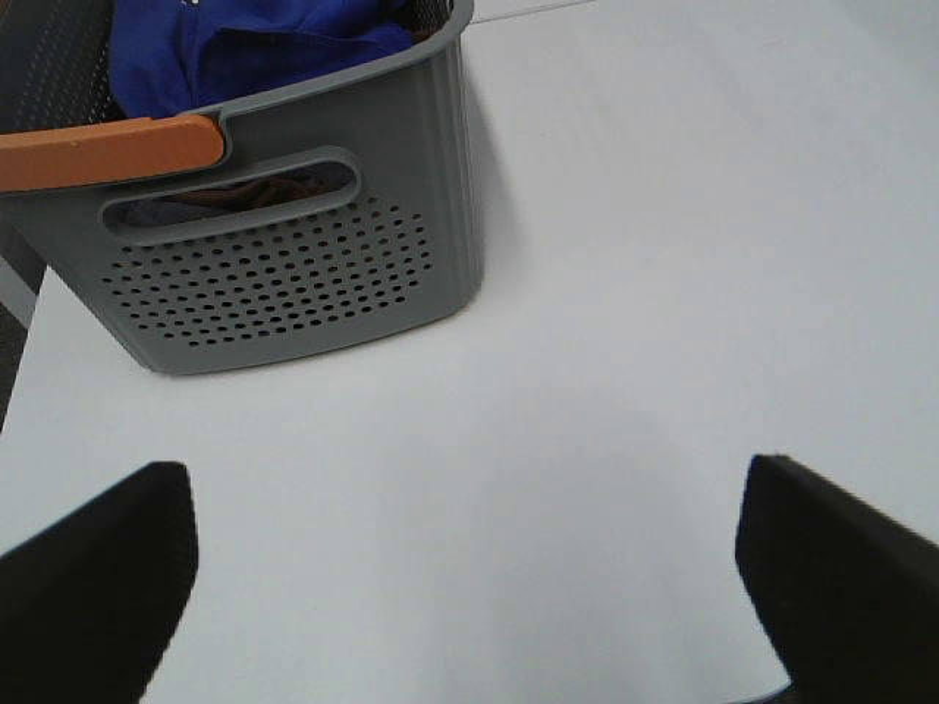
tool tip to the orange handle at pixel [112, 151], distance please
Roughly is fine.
Around 25 cm

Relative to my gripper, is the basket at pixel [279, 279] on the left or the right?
Left

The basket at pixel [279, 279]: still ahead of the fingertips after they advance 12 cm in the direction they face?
Yes

